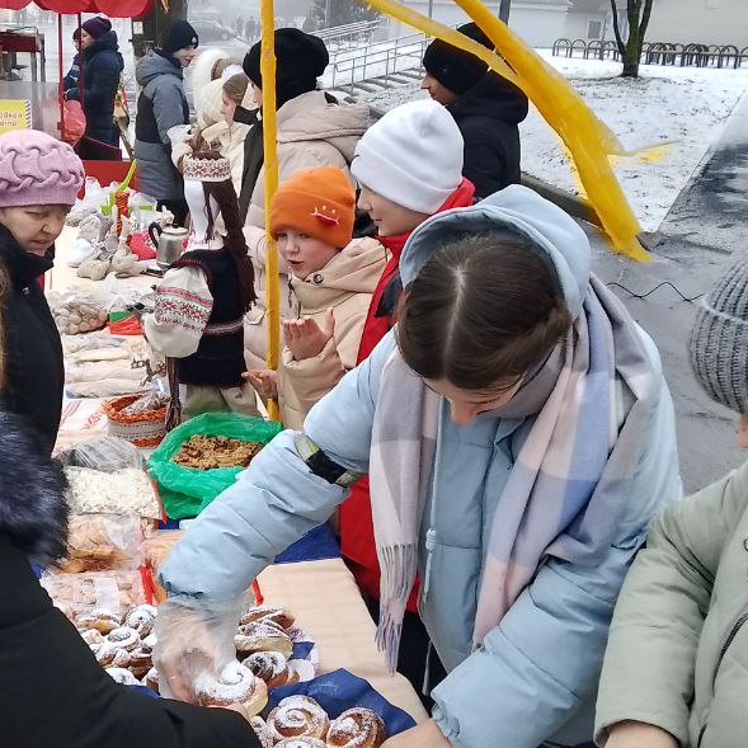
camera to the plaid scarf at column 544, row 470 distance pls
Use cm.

132.3 centimeters

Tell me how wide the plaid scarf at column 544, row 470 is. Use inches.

15.1 inches

